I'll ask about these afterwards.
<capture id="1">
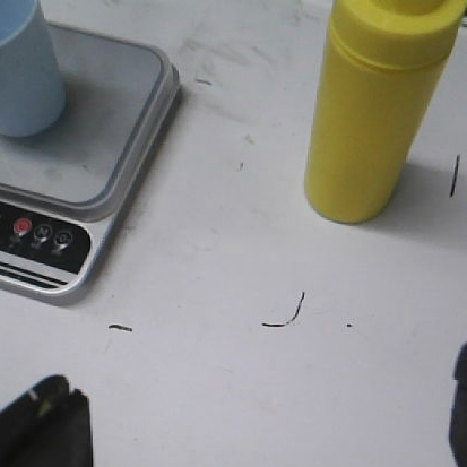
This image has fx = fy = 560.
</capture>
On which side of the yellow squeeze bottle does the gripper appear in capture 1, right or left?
Left
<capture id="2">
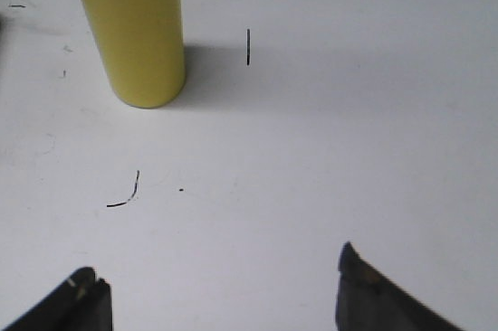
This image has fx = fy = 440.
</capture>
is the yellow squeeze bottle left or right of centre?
Left
